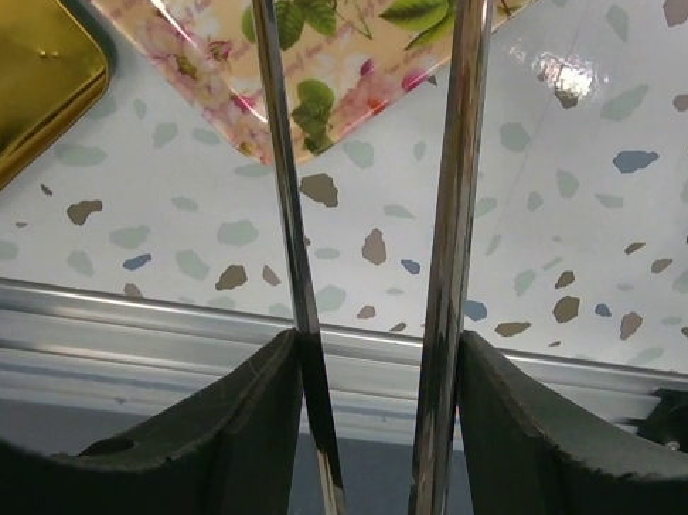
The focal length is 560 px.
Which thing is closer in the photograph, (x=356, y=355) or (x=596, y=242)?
(x=596, y=242)

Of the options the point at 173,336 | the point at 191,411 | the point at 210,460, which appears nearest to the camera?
the point at 210,460

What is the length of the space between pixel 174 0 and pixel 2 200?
0.13 meters

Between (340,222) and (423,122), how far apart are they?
6.1 cm

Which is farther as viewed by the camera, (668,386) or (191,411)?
(668,386)

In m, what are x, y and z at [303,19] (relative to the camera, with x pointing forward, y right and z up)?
(0.208, -0.015, 0.087)

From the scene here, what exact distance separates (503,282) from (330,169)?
0.11 metres

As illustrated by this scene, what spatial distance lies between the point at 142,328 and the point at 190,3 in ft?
0.56

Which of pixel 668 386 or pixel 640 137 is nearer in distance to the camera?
pixel 640 137

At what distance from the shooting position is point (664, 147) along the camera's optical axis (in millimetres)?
235

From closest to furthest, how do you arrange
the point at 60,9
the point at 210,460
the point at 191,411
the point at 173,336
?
the point at 210,460, the point at 191,411, the point at 60,9, the point at 173,336

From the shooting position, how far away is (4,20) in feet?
0.70

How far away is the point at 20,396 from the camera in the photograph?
1.101ft

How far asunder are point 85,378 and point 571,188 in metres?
0.28

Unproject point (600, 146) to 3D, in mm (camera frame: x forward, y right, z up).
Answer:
(236, 112, 49)

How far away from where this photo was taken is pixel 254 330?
0.30 metres

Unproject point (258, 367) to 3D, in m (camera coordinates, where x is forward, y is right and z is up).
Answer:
(0.115, -0.017, -0.023)

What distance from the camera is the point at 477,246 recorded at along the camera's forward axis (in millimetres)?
269

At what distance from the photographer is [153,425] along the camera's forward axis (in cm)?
8.6

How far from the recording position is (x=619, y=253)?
269mm

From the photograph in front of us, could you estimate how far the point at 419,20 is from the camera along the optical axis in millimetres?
207

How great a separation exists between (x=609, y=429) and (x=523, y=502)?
1.7cm

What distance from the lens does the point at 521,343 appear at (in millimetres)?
307
